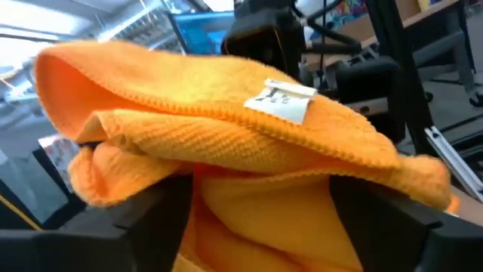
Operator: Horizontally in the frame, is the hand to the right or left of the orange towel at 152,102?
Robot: Right.
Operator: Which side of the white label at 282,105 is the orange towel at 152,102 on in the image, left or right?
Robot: Left.
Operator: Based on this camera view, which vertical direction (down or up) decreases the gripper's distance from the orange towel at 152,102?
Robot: Up.
